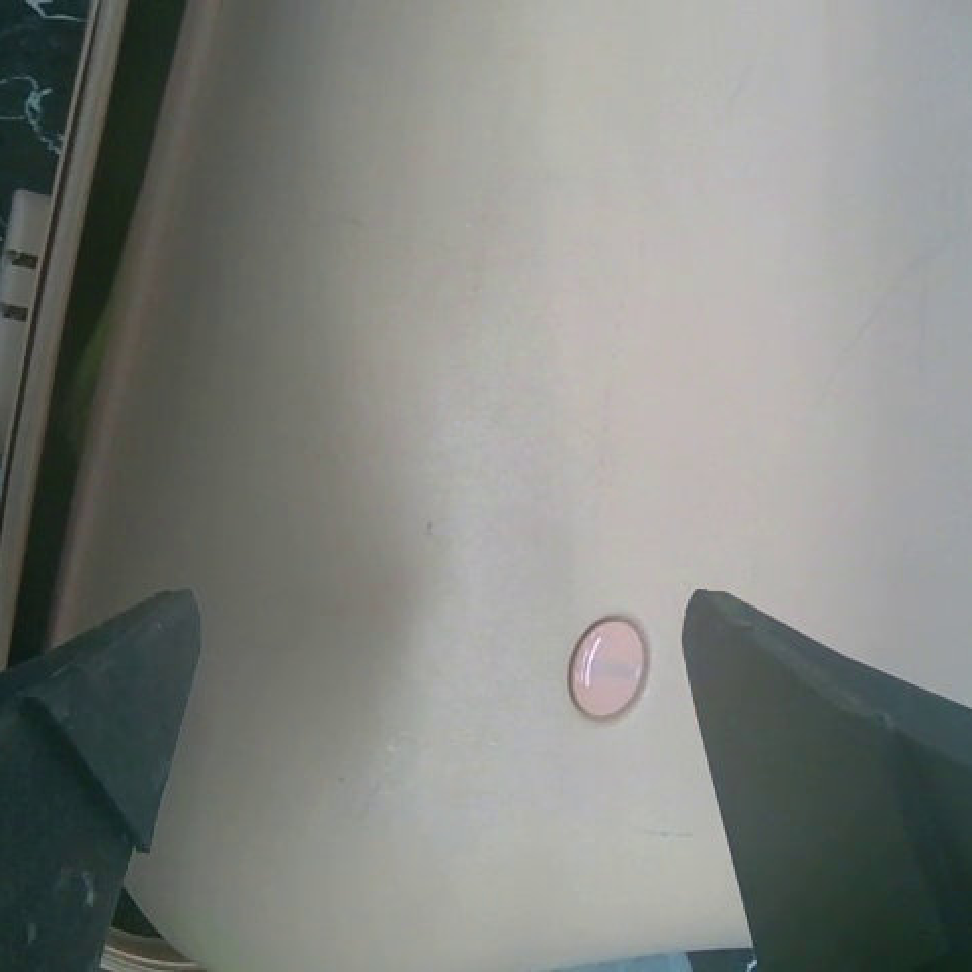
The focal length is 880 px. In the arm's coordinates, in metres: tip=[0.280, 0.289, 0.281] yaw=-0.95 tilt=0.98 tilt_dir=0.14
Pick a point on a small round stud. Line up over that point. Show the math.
Small round stud: pixel (606, 667)
Going straight down, the gripper lands at: (328, 580)
Gap right in the picture ≈ 0.076 m
Gap up in the picture ≈ -0.028 m
Picture right, in the arm's axes = (cos(yaw), sin(yaw)) = (cos(-0.95), sin(-0.95)) = (0.582, -0.813)
Picture up, in the arm's axes = (-sin(yaw), cos(yaw)) = (0.813, 0.582)
Move = gap right × picture right + gap up × picture up = 0.076 × (0.582, -0.813) + (-0.028) × (0.813, 0.582) = (0.021, -0.078) m
Goal = tip + move = (0.280, 0.289) + (0.021, -0.078) = (0.301, 0.211) m
Length of the move = √(0.021² + (-0.078)²) = 0.081 m
Lined up already (within 0.02 m)? 0.081 ≥ 0.02, so no
